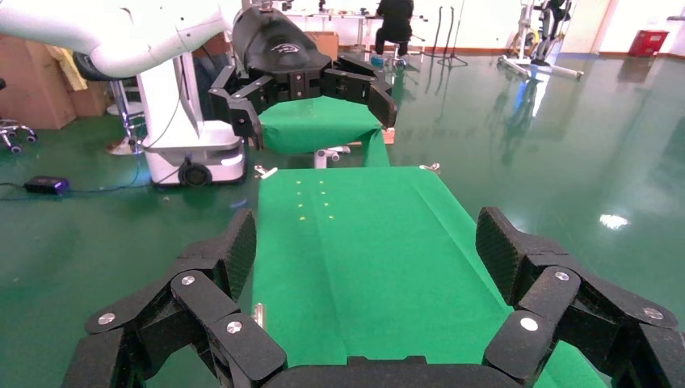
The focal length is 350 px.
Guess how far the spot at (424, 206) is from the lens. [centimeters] 90.5 cm.
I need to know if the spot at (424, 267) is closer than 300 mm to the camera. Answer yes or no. No.
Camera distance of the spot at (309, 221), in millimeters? 854 mm.
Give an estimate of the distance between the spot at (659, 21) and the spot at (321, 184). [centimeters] 559.0 cm.
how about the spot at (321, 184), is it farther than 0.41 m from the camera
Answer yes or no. Yes.
